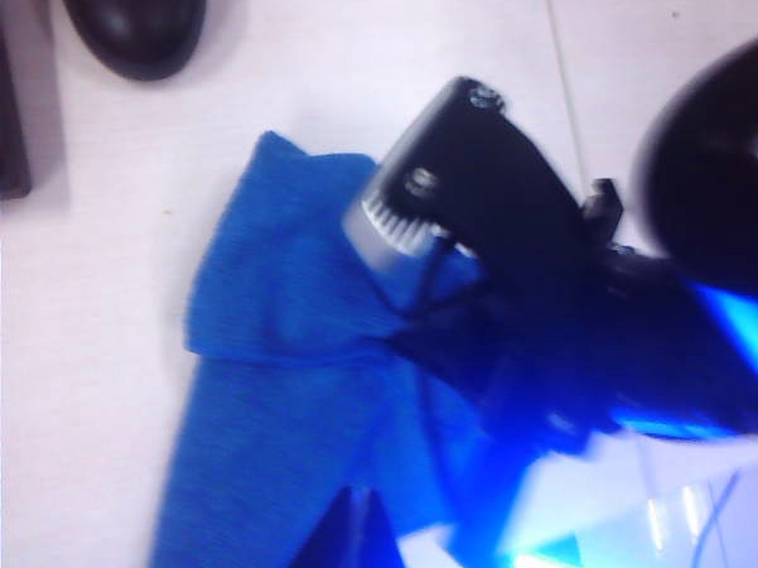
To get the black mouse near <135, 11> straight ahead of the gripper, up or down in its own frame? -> up
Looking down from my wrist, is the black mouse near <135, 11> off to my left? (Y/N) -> Y
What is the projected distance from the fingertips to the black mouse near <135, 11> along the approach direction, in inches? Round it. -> 8 inches
